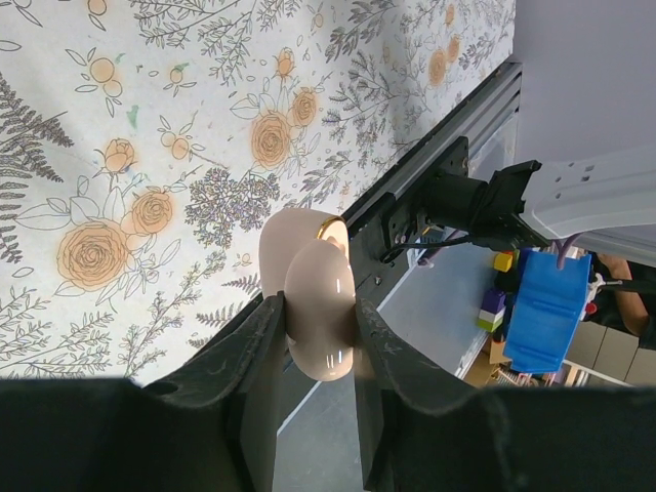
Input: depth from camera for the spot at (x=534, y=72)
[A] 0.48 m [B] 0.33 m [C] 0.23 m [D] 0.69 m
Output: [D]
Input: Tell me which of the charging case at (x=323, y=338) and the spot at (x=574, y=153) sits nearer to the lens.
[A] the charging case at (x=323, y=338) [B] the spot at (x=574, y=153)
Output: [A]
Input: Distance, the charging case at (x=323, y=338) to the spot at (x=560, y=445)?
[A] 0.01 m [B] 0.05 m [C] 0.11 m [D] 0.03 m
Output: [C]
